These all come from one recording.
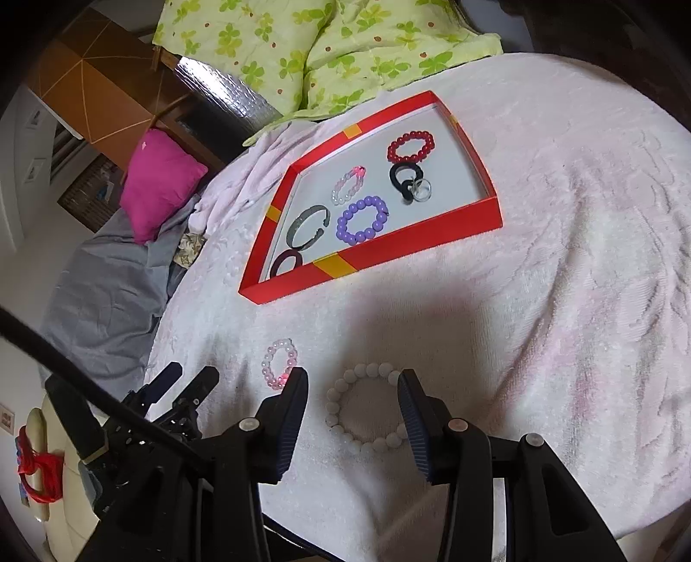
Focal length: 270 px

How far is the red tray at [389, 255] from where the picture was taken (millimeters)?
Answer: Roughly 204 millimeters from the viewpoint.
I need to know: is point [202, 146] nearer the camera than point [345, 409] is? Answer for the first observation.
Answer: no
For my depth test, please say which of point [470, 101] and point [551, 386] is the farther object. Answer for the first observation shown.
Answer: Looks like point [470, 101].
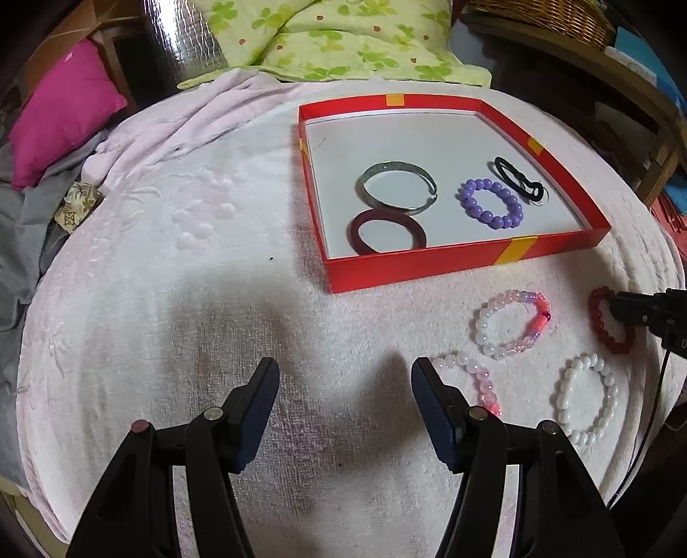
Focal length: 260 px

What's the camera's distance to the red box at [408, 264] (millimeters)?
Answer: That's 144 millimeters.
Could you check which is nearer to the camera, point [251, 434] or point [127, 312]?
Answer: Point [251, 434] is nearer.
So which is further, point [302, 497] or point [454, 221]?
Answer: Point [454, 221] is deeper.
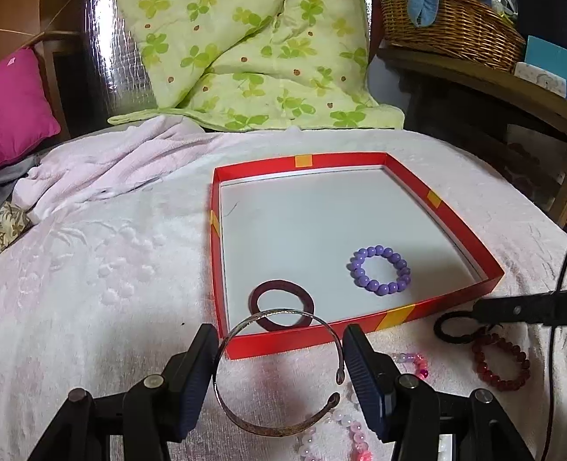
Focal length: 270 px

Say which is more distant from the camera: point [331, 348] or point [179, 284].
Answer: I think point [179, 284].
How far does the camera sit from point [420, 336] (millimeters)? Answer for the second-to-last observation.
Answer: Its depth is about 145 millimeters.
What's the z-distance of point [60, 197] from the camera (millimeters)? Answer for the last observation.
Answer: Around 402 millimeters.
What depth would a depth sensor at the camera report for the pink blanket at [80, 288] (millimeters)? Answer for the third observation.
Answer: About 227 millimeters from the camera.
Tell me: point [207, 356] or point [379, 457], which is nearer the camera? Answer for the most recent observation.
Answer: I'd say point [207, 356].
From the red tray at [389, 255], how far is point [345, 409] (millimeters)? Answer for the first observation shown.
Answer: About 120 millimeters apart.
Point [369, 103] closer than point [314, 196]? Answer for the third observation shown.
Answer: no
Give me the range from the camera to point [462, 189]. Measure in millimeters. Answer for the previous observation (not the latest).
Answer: It's 197 millimeters away.
